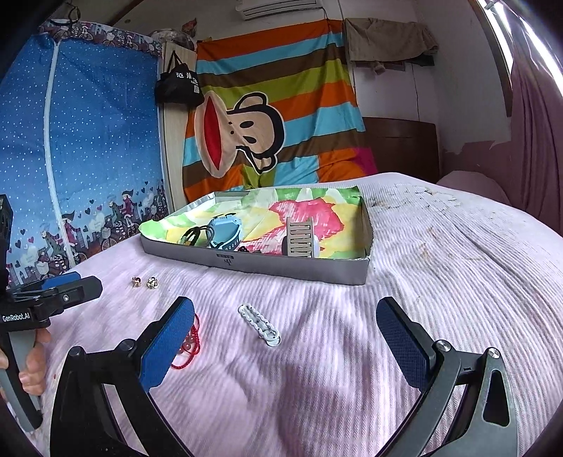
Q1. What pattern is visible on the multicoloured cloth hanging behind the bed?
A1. It has wide, colourful horizontal stripes with a large cartoon monkey face.

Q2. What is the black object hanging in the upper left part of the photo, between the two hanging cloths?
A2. A black bag

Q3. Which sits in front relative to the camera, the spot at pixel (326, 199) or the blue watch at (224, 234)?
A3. The blue watch at (224, 234)

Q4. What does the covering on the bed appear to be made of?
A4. Fabric

